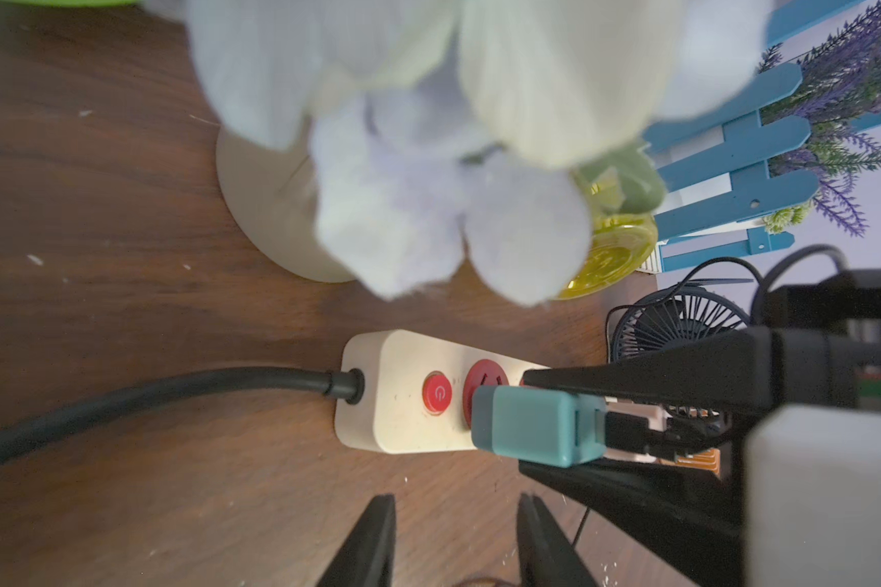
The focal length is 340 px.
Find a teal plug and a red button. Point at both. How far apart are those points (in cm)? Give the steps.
Teal plug: pixel (533, 424), depth ≈ 13.8 cm
Red button: pixel (438, 390), depth ≈ 15.8 cm
Gap in the image plane ≈ 4.0 cm
Depth gap = 15.8 - 13.8 = 2.0 cm
Distance = √(gap in the image plane² + depth gap²) = √(4.0² + 2.0²) = 4.5 cm
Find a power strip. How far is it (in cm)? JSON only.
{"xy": [407, 416], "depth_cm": 14.8}
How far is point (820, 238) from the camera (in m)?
0.470
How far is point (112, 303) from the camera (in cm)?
10.7
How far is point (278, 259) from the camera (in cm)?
14.1
